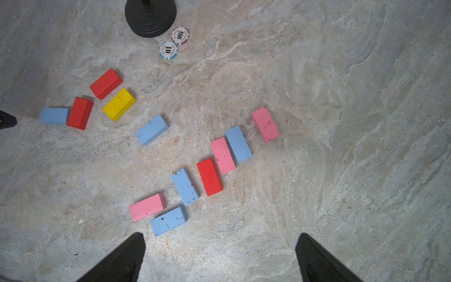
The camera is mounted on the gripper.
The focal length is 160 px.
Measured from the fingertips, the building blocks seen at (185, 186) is 20.7cm away.
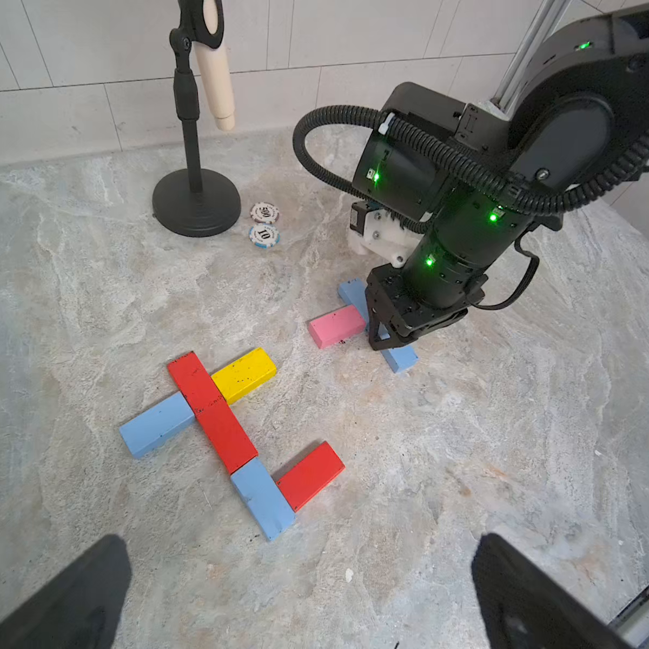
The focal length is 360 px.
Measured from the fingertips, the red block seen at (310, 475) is 23.9cm away.
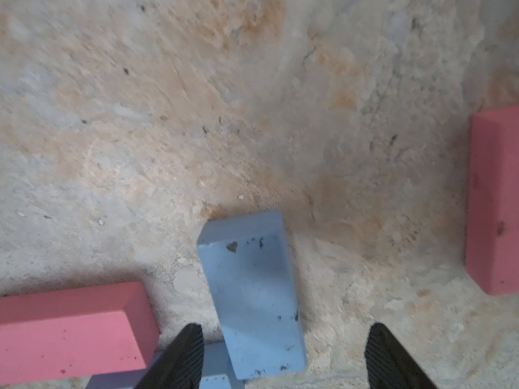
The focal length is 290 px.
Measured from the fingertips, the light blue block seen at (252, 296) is 1.7cm away.
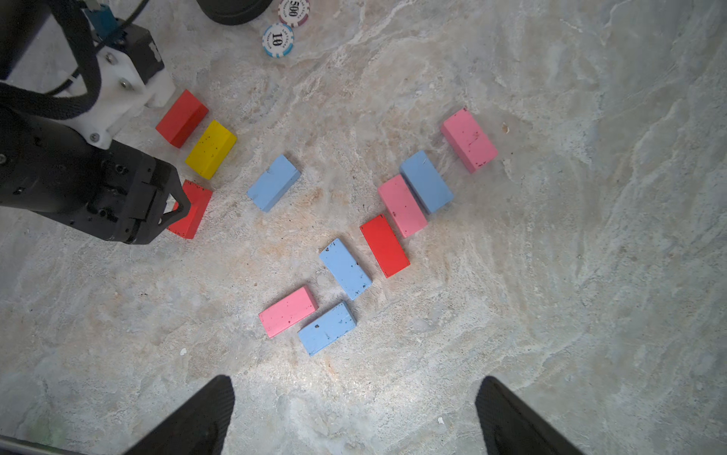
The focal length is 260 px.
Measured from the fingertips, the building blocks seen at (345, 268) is 18.5cm away.
